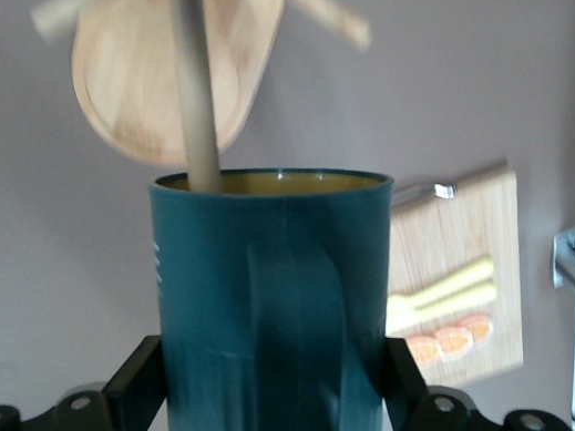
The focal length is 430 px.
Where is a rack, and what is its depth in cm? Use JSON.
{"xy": [155, 58], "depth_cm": 33.0}
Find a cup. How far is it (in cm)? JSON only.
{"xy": [270, 301], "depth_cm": 10.2}
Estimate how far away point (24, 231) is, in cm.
40.1
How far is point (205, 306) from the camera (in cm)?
10.7
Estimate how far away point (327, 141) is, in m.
0.400
